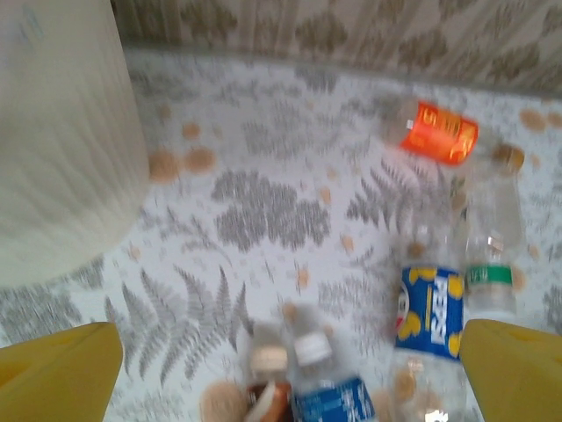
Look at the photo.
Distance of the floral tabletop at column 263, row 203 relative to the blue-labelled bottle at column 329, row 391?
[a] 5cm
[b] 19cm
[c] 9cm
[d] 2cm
[b] 19cm
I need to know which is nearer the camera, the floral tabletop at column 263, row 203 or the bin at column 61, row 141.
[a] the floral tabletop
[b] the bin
[b] the bin
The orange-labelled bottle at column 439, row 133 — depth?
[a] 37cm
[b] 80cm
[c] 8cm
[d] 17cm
[a] 37cm
